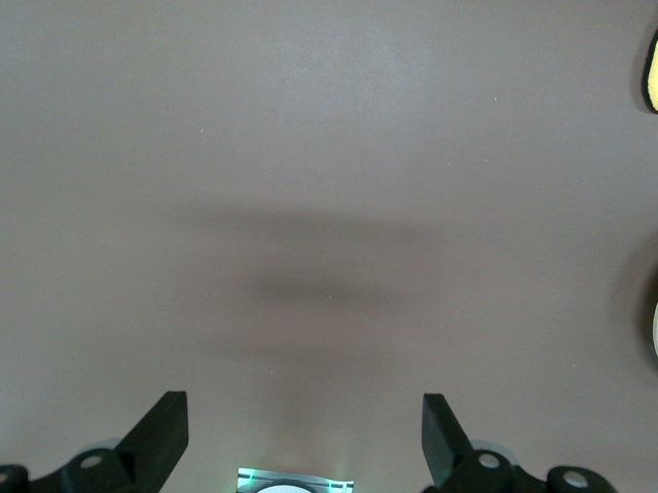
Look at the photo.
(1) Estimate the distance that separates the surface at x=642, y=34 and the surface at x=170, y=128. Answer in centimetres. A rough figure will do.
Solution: ~58 cm
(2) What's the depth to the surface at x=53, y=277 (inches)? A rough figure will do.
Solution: The surface at x=53, y=277 sits about 22 in away.
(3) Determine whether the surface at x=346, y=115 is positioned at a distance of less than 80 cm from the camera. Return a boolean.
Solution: true
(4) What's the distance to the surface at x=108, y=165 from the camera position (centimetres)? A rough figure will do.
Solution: Its depth is about 52 cm.
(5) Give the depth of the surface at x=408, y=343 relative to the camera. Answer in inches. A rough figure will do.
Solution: Estimated at 23 in.
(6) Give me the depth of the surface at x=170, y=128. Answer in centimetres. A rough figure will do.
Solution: Looks like 51 cm.
